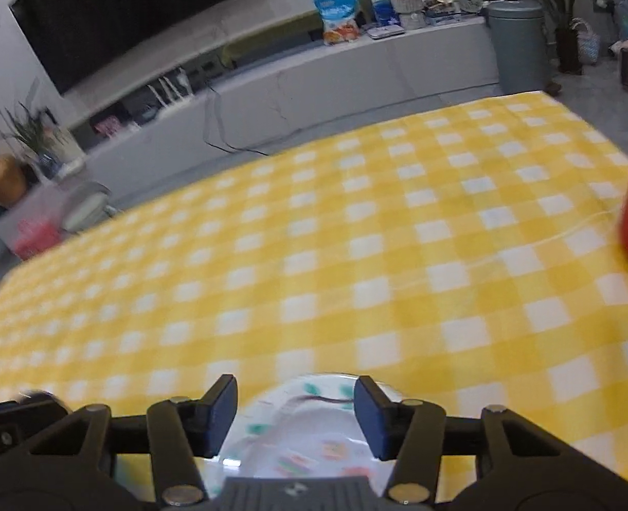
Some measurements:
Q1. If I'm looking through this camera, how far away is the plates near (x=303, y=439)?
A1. 0.23 m

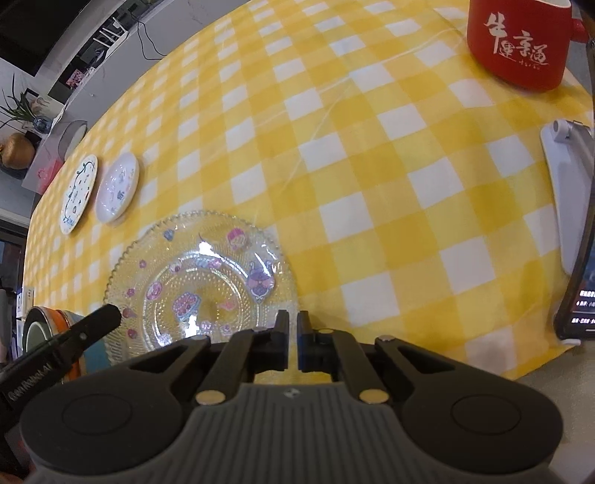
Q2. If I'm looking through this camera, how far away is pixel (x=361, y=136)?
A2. 0.19 m

